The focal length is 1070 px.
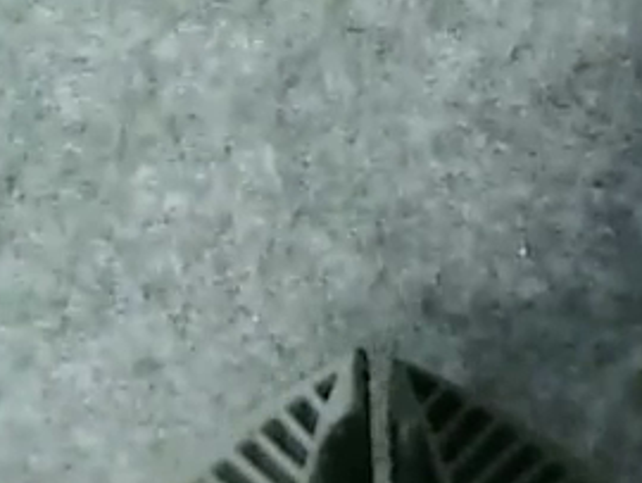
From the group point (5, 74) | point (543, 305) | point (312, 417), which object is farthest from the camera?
point (5, 74)

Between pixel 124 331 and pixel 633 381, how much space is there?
0.074 metres

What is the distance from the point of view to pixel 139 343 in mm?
161

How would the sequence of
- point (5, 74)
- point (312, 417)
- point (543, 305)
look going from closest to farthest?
point (312, 417) < point (543, 305) < point (5, 74)

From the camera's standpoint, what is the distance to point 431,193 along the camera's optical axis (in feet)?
0.525

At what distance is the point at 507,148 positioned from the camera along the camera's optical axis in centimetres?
16.0

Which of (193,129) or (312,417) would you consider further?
(193,129)

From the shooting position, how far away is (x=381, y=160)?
162mm

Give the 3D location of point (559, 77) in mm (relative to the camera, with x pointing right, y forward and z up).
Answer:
(37, 161, 25)

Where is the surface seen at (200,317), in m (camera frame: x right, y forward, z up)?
(-0.017, 0.161, -0.011)

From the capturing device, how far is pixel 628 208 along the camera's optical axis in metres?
0.155

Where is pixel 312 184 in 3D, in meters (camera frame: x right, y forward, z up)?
(-0.001, 0.163, 0.009)

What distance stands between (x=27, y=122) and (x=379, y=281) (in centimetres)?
6.0

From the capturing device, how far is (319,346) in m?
0.157

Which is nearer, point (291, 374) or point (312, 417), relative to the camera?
point (312, 417)

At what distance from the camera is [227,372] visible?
0.158 meters

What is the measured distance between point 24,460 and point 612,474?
0.271ft

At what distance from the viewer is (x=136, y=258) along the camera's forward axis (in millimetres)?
164

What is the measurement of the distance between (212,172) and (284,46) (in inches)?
0.90

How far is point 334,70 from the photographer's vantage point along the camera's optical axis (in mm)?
167

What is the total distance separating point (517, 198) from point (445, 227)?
0.038 feet
